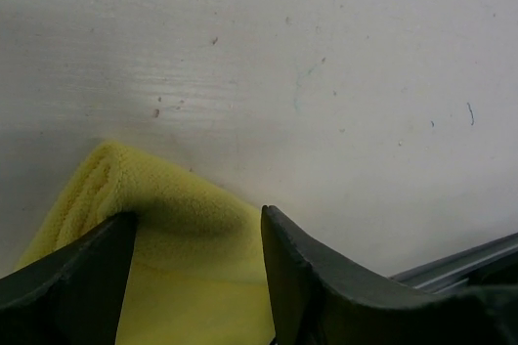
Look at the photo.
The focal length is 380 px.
Question: How far across, left or right, is the yellow cloth at column 195, row 321 from the jaws, in centimetres?
Answer: left by 0.3 centimetres

